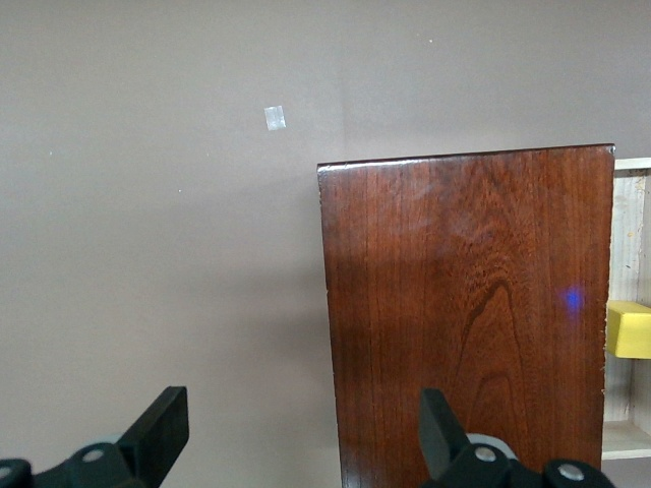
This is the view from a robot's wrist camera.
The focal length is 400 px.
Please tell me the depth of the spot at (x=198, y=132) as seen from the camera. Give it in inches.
21.2 inches
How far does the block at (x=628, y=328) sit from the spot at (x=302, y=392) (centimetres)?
42.3 centimetres
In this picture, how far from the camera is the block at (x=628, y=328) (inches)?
15.8 inches
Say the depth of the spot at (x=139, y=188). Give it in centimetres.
55.1 centimetres
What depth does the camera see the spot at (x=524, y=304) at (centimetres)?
35.8 centimetres
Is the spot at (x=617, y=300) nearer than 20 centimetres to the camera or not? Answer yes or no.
No
